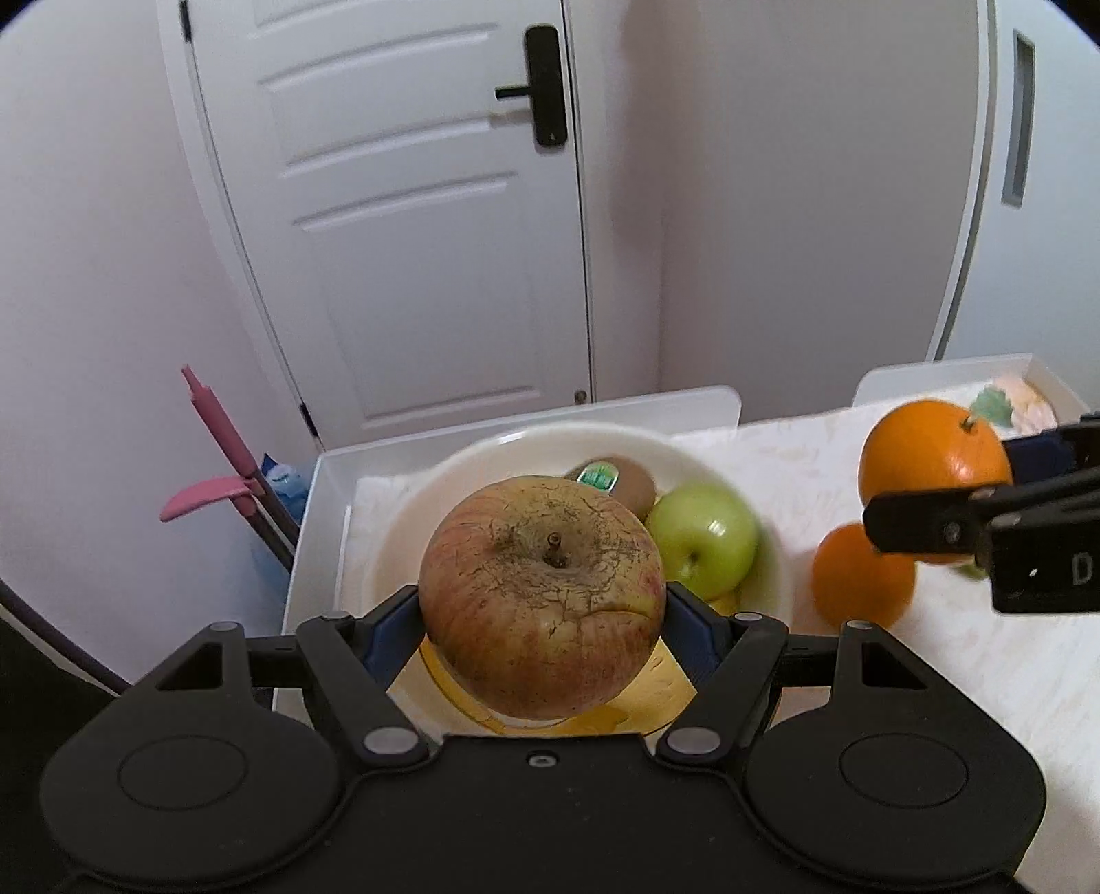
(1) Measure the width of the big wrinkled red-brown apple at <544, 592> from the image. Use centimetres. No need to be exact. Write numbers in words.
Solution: Six centimetres.
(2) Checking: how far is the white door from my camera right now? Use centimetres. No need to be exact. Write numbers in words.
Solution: Ninety-six centimetres.
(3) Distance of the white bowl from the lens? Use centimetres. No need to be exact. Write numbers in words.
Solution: Twenty-seven centimetres.
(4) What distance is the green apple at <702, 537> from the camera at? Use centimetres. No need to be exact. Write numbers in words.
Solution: Twenty-two centimetres.
